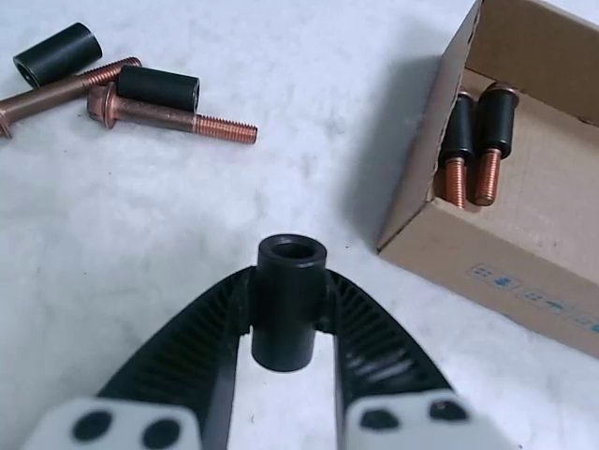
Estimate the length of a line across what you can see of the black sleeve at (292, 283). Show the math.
Actual size ≈ 4.1 cm
Edge pixels: (292, 234), (292, 371)
Size in the image = 371 - 234 = 137 px
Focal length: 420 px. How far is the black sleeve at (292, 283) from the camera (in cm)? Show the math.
Depth = focal length × actual size / size in the image = 420 × 4.1 / 137 = 12.6 cm
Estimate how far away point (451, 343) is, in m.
0.177
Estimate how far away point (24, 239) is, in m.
0.165
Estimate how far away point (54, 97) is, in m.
0.183
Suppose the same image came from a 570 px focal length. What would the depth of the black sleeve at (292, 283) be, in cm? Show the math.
Depth = focal length × actual size / size in the image = 570 × 4.1 / 137 = 17.1 cm
